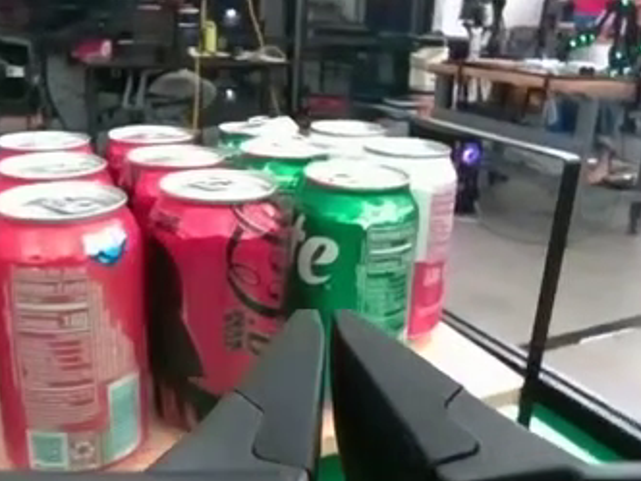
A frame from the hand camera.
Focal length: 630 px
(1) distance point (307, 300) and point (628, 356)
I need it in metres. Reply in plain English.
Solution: From point (307, 300) to point (628, 356) it is 2.186 metres.
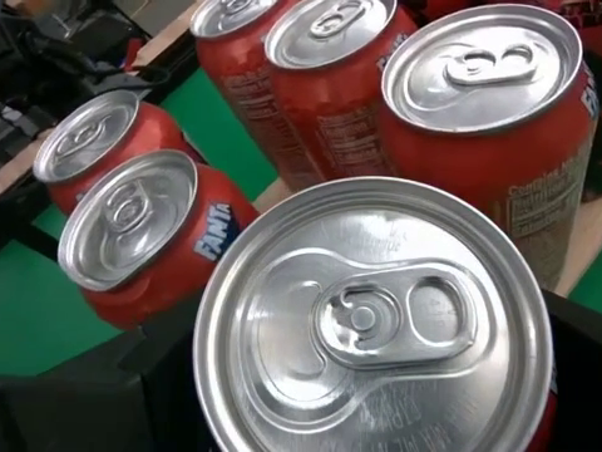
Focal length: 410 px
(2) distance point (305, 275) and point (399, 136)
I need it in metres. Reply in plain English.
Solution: From point (305, 275) to point (399, 136) it is 0.066 metres.
